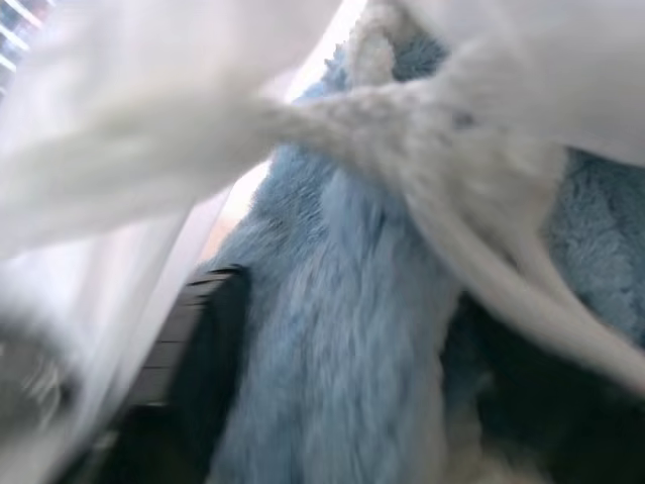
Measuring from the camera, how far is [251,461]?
0.069 metres

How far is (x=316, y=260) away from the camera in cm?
8.0

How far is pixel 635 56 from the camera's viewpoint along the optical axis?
0.087 meters

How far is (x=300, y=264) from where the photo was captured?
0.273 ft

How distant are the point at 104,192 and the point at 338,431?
0.095 metres

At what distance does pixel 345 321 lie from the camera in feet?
0.223

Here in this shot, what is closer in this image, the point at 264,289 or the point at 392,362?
the point at 392,362

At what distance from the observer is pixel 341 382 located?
0.213 ft

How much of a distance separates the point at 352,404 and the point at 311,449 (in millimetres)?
10

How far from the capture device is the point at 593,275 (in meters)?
0.077

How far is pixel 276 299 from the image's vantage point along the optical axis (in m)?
0.084

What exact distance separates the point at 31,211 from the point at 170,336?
0.261ft

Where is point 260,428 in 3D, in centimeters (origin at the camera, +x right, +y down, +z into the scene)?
(-1.1, 3.3, 7.1)

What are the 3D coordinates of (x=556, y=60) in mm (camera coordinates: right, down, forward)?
(54, -42, 92)

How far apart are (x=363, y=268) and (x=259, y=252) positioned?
0.033m

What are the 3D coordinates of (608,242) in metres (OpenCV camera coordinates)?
(0.057, 0.000, 0.079)

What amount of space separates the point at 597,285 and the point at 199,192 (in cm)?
9.9

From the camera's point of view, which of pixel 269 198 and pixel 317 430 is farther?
pixel 269 198

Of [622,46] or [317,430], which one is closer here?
[317,430]

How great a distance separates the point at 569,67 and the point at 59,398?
0.130 metres

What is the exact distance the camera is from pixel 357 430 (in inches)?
2.41
